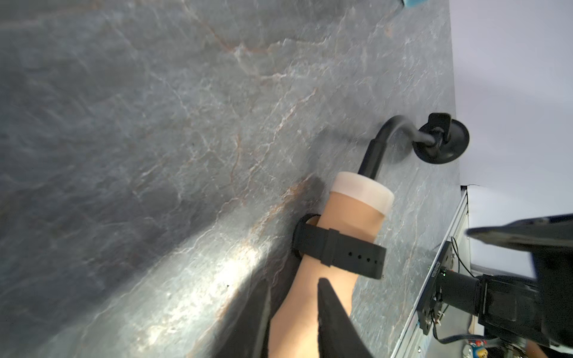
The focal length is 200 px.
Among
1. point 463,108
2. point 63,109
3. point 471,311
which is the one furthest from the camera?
point 463,108

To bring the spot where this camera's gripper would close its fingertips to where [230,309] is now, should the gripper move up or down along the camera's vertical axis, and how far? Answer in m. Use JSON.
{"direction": "down", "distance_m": 0.033}

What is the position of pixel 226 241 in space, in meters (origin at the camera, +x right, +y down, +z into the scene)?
(-0.041, 0.039, 0.131)

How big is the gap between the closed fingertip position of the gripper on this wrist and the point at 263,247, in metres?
0.057

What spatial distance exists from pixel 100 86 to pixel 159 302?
0.105m

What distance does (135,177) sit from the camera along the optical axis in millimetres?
100

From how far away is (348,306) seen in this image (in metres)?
0.134

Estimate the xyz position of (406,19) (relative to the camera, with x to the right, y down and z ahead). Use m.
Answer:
(0.169, -0.212, 0.289)

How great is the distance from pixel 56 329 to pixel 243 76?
0.488 ft

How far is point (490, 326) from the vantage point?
333mm

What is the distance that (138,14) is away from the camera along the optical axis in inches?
3.88

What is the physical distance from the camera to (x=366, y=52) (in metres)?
0.226

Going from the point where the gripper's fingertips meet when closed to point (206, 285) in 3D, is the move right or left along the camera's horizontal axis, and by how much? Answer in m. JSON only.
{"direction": "left", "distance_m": 0.051}

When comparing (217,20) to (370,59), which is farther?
(370,59)

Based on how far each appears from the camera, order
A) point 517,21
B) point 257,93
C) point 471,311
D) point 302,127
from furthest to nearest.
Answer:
point 517,21 → point 471,311 → point 302,127 → point 257,93

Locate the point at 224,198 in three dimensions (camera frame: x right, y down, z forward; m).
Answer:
(-0.041, 0.013, 0.129)

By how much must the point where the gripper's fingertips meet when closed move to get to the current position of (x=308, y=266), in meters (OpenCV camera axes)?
(0.014, 0.008, 0.045)

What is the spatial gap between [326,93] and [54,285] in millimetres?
204

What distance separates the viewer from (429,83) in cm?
35.5

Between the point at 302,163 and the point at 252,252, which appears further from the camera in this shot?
the point at 302,163

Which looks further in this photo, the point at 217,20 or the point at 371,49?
the point at 371,49

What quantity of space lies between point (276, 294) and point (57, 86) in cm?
16.6

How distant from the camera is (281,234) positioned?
15.9 cm

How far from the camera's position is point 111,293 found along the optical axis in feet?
0.314

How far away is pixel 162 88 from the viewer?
0.106 metres

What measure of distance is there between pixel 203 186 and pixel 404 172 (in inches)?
11.36

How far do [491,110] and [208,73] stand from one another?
0.627 m
